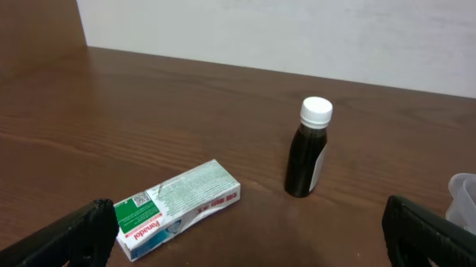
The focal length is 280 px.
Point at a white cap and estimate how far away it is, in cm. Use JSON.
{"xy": [317, 105], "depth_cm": 27.3}
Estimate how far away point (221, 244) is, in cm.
26.5
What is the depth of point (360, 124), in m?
0.46
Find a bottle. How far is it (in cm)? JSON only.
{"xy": [307, 149], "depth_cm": 28.7}
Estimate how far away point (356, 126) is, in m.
0.45
